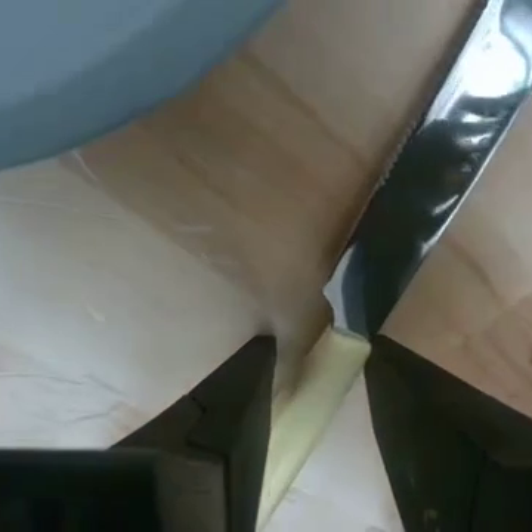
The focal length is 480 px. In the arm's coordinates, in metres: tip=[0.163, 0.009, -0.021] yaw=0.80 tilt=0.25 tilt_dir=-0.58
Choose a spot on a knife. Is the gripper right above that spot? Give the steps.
Knife: pixel (433, 176)
Where the gripper would land: (319, 352)
Gap right in the picture ≈ 0.018 m
Gap up in the picture ≈ 0.044 m
Picture right, in the arm's axes = (cos(yaw), sin(yaw)) = (cos(0.80), sin(0.80)) = (0.697, 0.717)
Picture up, in the arm's axes = (-sin(yaw), cos(yaw)) = (-0.717, 0.697)
Move = gap right × picture right + gap up × picture up = 0.018 × (0.697, 0.717) + 0.044 × (-0.717, 0.697) = (-0.019, 0.044) m
New position = tip + move = (0.163, 0.009) + (-0.019, 0.044) = (0.144, 0.053) m
Distance to move = √((-0.019)² + 0.044²) = 0.048 m
Lined up (within 0.02 m)? 0.048 ≥ 0.02, so no
